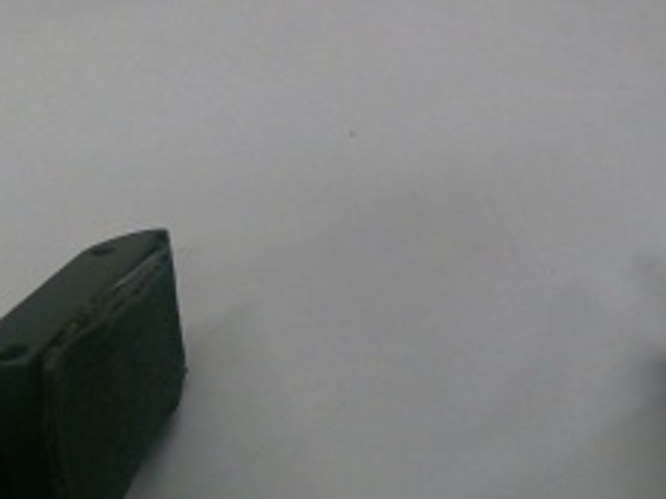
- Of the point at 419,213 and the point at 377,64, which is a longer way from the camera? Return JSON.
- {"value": "point at 377,64"}
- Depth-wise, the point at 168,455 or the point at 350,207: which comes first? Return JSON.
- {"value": "point at 168,455"}
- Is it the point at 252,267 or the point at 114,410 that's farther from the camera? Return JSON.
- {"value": "point at 252,267"}
